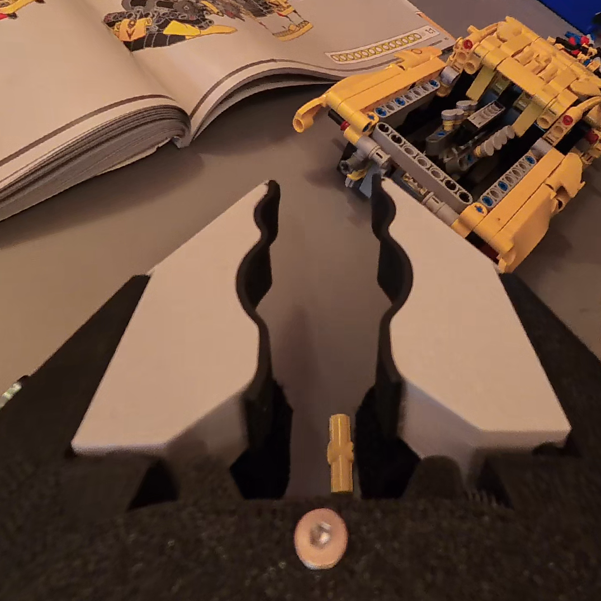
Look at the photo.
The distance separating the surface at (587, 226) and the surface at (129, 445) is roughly 29.0 cm.
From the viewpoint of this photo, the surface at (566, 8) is 40.2 cm away.
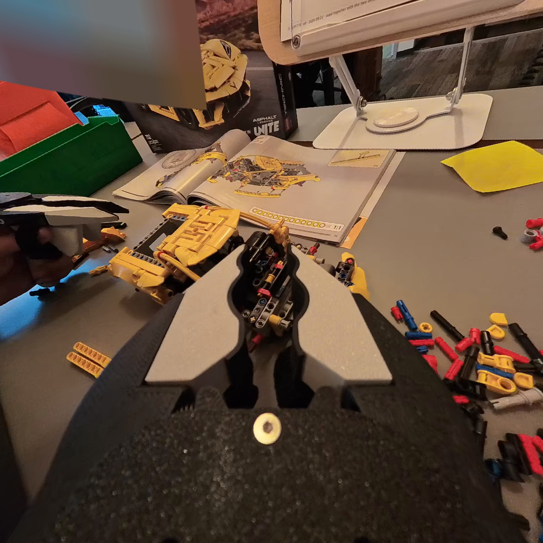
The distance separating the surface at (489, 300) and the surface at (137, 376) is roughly 21.9 cm.
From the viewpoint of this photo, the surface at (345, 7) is 24.4 cm away.
